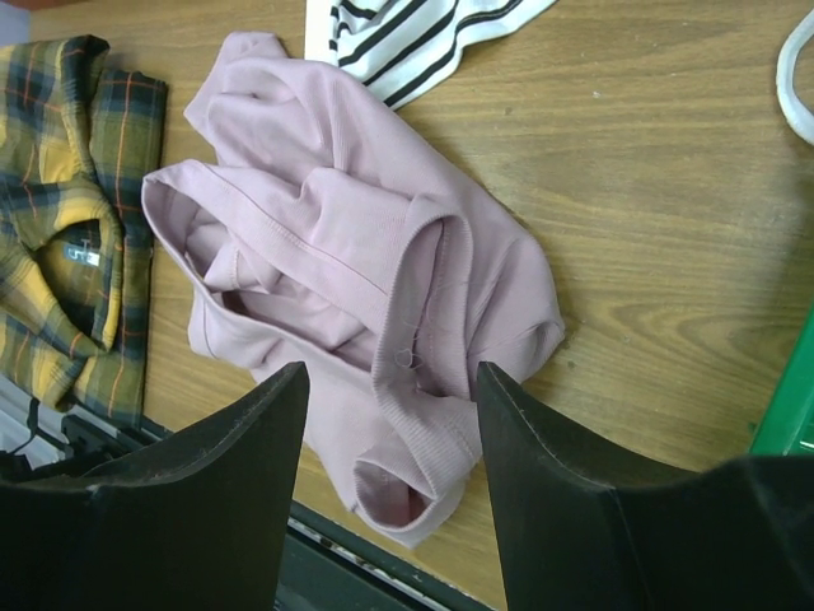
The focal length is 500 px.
> Sorting the image centre and the green tray at (786, 425) by x descending, which comes first, the object or the centre?
the object
> Stitching this image onto the left end of a panorama, would the green tray at (786, 425) sit nearer the stitch line than the far edge?
yes
